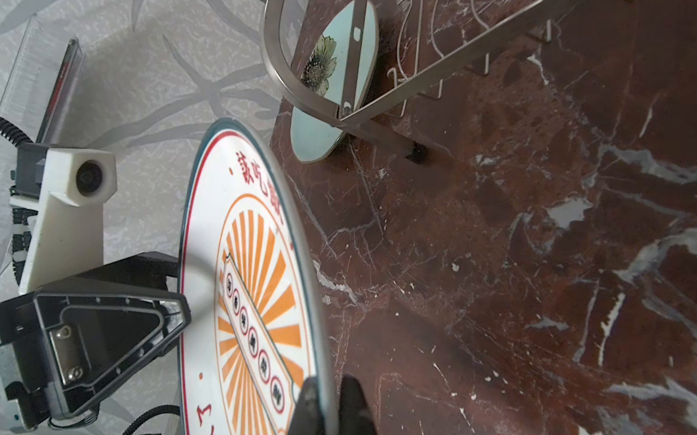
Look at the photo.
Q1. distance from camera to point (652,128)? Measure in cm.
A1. 17.9 centimetres.

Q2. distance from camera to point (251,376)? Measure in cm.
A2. 15.2 centimetres.

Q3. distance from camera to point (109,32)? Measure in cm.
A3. 57.4 centimetres.

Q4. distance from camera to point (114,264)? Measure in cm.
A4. 23.1 centimetres.

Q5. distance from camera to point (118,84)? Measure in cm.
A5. 59.5 centimetres.

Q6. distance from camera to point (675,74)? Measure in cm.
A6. 17.5 centimetres.

